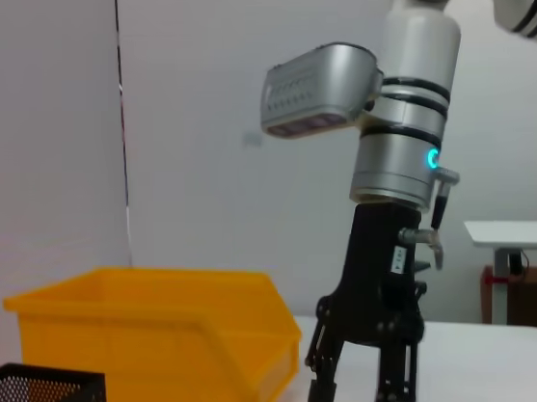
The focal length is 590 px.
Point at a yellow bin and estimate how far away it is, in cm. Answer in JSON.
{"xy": [194, 349], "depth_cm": 43.9}
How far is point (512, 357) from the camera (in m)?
0.649
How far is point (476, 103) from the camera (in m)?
2.569
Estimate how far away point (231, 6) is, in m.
0.816
